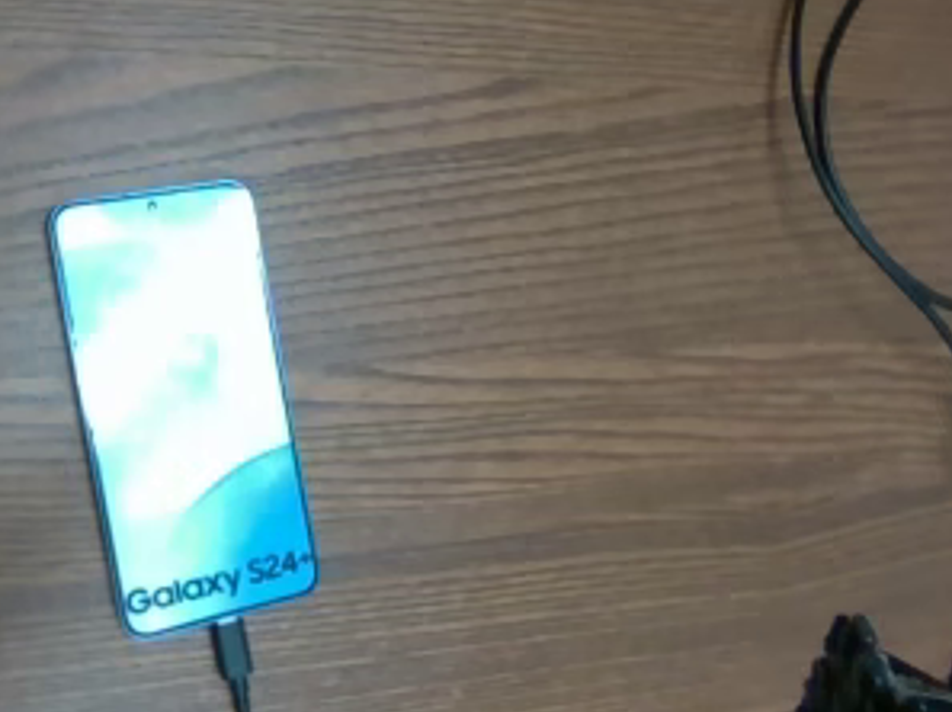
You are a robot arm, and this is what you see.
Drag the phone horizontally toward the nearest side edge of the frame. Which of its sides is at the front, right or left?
Left.
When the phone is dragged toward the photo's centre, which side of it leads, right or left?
Right.
